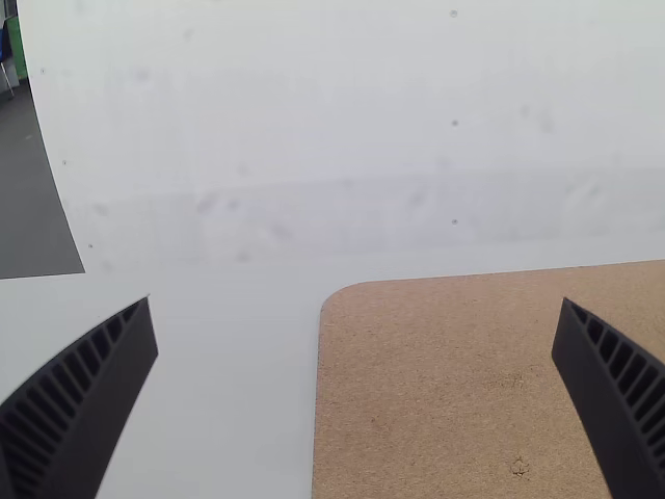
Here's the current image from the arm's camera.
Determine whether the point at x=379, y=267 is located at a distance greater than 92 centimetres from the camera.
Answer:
Nope
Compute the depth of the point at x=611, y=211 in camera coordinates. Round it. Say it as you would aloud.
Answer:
Seventy-six centimetres
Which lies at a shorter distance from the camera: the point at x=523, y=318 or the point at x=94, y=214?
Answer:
The point at x=523, y=318
